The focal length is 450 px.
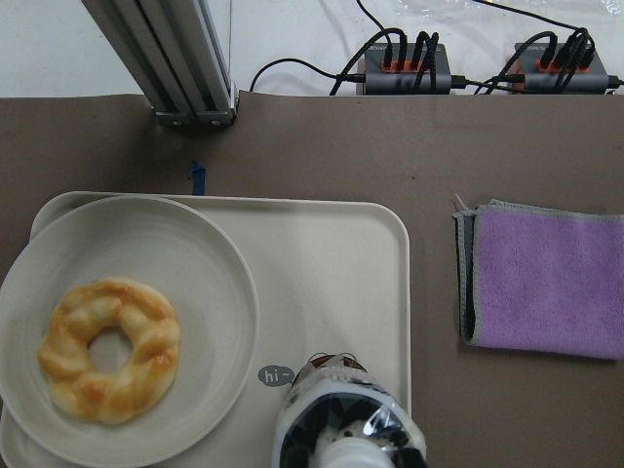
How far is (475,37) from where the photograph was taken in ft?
1.770

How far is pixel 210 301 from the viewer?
359 millimetres

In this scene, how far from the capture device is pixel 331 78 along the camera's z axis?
1.716 feet

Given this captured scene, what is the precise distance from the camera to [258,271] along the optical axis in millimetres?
370

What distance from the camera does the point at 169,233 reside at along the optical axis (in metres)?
0.367

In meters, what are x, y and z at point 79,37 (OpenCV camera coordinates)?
(-0.276, -0.230, 0.531)

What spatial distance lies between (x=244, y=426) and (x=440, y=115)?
1.014 ft

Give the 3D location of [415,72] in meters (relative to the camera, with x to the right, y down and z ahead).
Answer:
(0.112, -0.175, 0.493)

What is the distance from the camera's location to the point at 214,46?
0.306 meters

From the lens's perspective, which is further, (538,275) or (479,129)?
(479,129)

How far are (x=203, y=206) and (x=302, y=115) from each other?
119mm

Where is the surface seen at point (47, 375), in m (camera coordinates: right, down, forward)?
(-0.193, 0.104, 0.326)

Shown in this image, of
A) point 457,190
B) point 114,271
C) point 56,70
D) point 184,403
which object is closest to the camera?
point 184,403

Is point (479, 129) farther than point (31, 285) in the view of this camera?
Yes

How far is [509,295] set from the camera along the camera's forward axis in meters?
0.357

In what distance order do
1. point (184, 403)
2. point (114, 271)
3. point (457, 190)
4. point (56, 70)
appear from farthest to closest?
point (56, 70)
point (457, 190)
point (114, 271)
point (184, 403)

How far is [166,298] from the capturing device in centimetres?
34.2

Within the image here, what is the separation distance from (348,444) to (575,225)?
0.984ft

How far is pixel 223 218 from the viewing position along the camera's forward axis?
1.240 feet

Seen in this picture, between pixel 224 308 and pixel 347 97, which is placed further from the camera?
pixel 347 97

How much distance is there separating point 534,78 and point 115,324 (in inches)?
19.05

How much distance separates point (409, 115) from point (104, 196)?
0.271 m

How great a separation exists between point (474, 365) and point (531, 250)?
0.105 m
